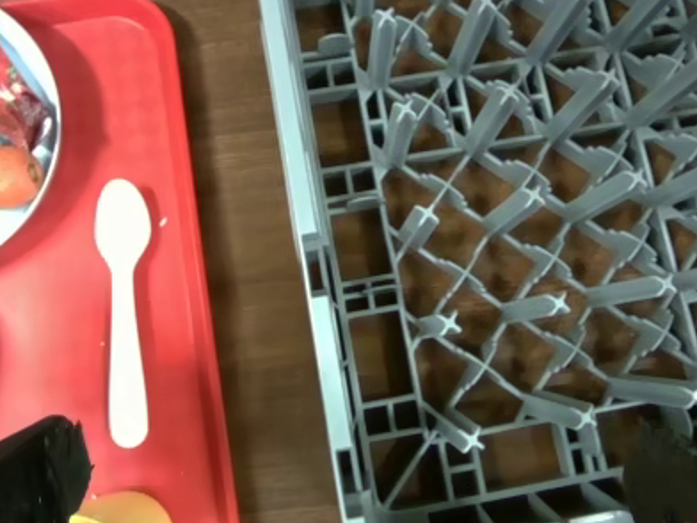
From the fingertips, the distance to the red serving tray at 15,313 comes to 331 mm.
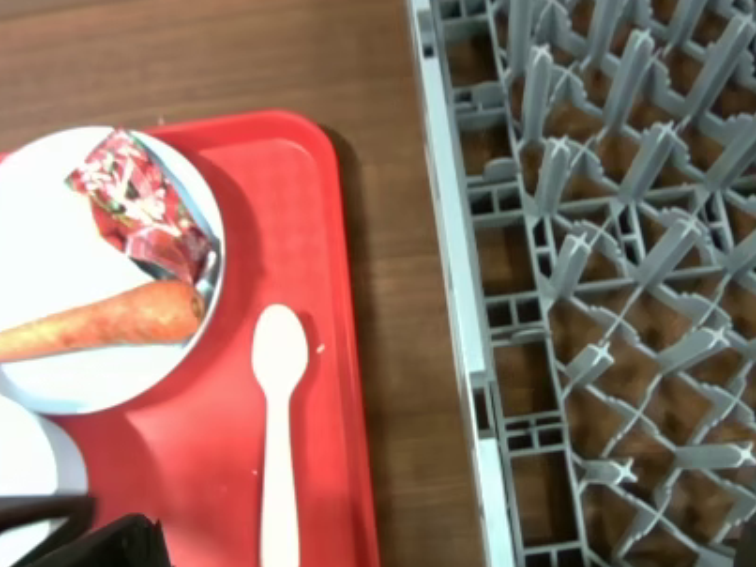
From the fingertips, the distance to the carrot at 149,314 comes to 306 mm.
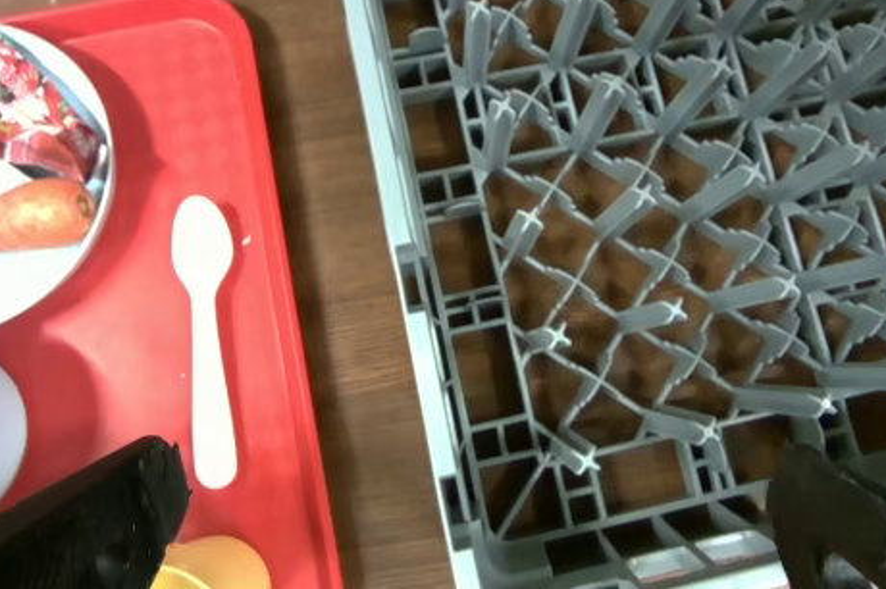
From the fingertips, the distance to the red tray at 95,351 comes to 331 mm.
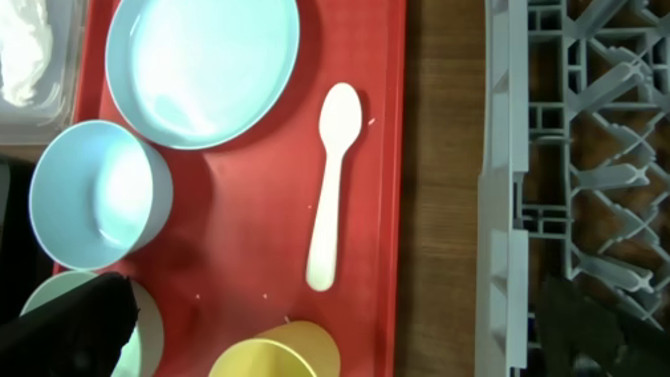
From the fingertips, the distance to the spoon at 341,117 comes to 247 mm.
